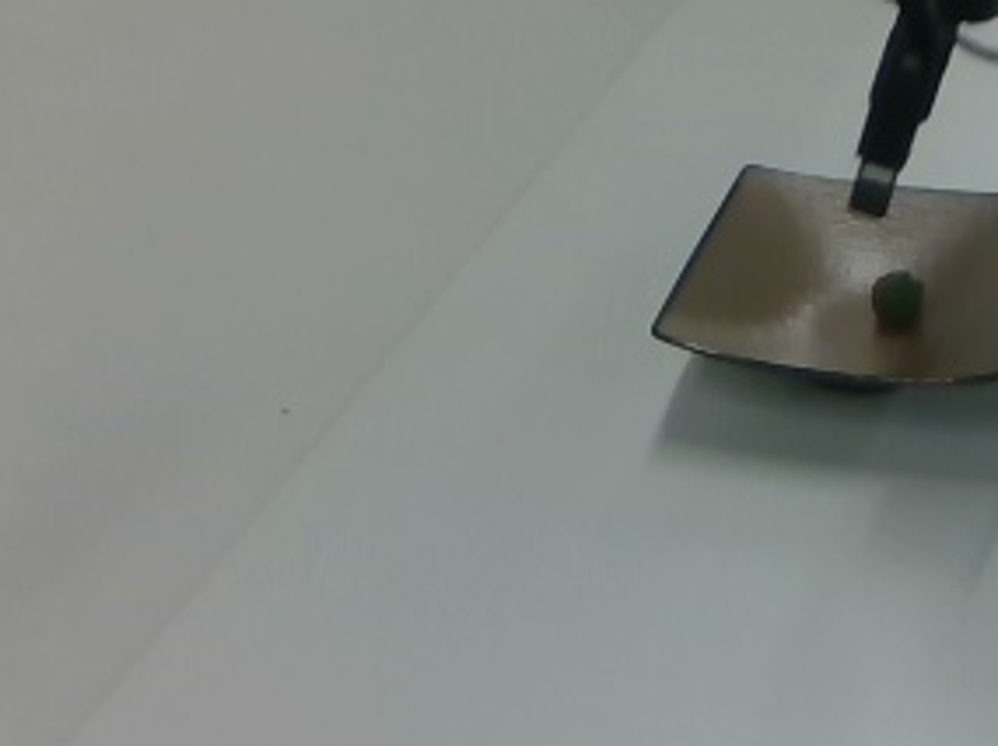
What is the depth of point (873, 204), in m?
1.160
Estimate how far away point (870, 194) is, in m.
1.157
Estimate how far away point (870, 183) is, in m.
1.153
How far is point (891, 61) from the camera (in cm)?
109.9
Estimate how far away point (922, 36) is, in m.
1.117
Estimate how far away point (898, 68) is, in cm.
109.9
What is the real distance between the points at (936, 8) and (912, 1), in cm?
1.3
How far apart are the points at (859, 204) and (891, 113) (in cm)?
6.8
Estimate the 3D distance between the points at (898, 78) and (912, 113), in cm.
2.0
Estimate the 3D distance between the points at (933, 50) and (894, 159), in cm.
6.0
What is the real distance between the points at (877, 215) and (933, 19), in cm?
11.6
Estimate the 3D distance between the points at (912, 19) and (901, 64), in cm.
3.1
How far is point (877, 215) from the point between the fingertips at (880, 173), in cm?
5.0
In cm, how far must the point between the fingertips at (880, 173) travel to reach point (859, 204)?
5.7
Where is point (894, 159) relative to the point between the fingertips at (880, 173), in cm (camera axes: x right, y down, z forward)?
-0.2, 0.4, -9.1
